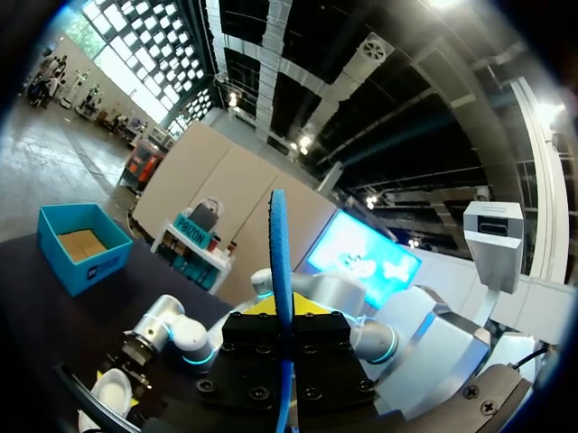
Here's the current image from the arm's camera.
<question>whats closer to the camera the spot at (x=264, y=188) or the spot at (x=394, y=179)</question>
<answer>the spot at (x=264, y=188)</answer>
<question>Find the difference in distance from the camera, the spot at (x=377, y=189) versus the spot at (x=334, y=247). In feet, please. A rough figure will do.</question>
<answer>13 ft</answer>
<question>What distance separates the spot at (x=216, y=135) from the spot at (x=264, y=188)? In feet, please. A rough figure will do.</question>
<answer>3 ft</answer>
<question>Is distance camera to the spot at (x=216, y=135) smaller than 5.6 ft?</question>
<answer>no</answer>
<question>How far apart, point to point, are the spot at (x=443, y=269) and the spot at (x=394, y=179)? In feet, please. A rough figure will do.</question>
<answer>13 ft</answer>
